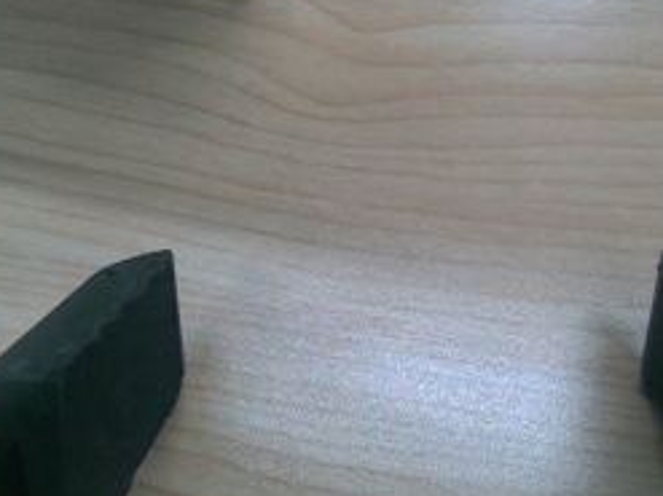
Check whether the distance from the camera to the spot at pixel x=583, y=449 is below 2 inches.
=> No
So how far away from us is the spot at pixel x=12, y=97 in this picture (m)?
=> 0.137 meters
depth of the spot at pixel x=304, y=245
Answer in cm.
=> 11.5 centimeters
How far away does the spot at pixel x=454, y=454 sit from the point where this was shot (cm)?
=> 9.5 centimeters
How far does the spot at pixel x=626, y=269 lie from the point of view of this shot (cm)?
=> 11.0 centimeters
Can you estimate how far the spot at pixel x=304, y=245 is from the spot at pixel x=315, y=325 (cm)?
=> 1.7 centimeters
